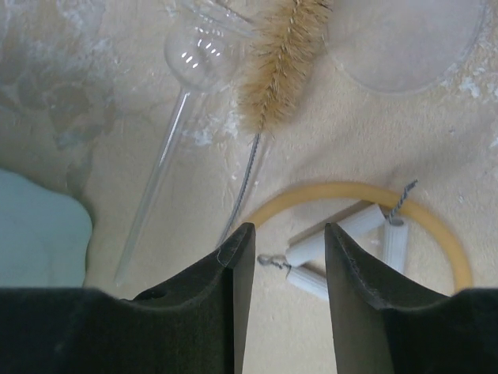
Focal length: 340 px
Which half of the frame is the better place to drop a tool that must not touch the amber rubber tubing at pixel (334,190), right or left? Left.
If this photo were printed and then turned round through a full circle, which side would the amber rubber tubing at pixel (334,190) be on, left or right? Right.
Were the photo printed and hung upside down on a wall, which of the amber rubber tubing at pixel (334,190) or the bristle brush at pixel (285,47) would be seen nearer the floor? The bristle brush.
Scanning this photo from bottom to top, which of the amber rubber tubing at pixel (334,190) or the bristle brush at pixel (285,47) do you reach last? The bristle brush.
